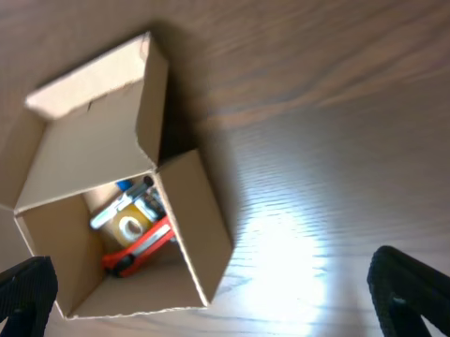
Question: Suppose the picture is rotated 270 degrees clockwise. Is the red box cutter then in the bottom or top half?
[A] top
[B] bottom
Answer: [B] bottom

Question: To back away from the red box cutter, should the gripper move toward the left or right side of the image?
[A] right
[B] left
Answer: [A] right

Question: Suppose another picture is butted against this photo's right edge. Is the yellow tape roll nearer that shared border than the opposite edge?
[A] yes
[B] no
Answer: [B] no

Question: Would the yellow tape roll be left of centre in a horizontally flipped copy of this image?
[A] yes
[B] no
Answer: [B] no

